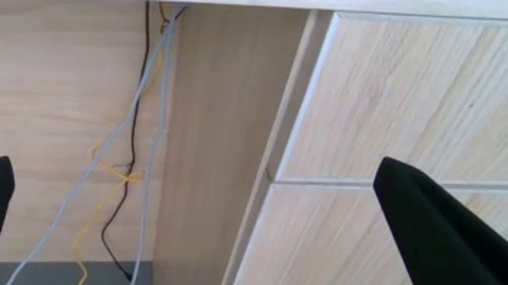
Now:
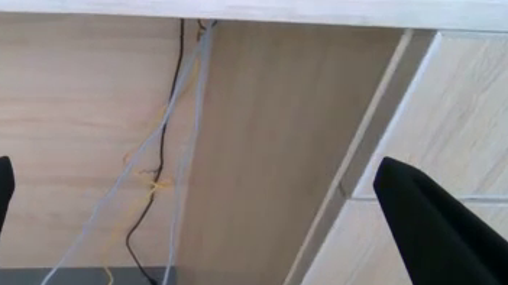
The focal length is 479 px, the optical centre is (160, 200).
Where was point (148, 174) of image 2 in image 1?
[120, 168]
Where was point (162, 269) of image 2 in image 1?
[135, 263]
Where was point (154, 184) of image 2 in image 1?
[124, 177]
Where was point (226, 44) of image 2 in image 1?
[187, 35]
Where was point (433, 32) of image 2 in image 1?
[331, 13]
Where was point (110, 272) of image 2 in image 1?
[84, 266]
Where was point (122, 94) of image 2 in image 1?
[90, 88]
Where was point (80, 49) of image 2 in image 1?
[46, 42]
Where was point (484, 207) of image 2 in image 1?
hidden
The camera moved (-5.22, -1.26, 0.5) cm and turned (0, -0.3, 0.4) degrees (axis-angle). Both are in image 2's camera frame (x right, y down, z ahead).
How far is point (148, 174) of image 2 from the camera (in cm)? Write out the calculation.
Match in image 1: (120, 168)
Lens distortion: small
With the camera's turn undone = (120, 168) rotated by (0, 0.3, -0.4) degrees = (122, 168)
Parallax in x = 122 − 148 = -26 px
Pixels from centre = 122 − 160 = -38 px
Depth = (focal length × move right − pixels from centre × move ahead) / parallax = (479 × (-5.22) − (-38) × 0.5) / (-26) = (-2500.38 − (-19)) / (-26) = -2481.38 / (-26) = 95.4 cm
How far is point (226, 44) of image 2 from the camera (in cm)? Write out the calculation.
Match in image 1: (187, 35)
Lens distortion: small
With the camera's turn undone = (187, 35) rotated by (0, 0.3, -0.4) degrees = (188, 35)
Parallax in x = 188 − 226 = -38 px
Pixels from centre = 188 − 160 = 28 px
Depth = (focal length × move right − pixels from centre × move ahead) / parallax = (479 × (-5.22) − 28 × 0.5) / (-38) = (-2500.38 − 14) / (-38) = -2514.38 / (-38) = 66.2 cm
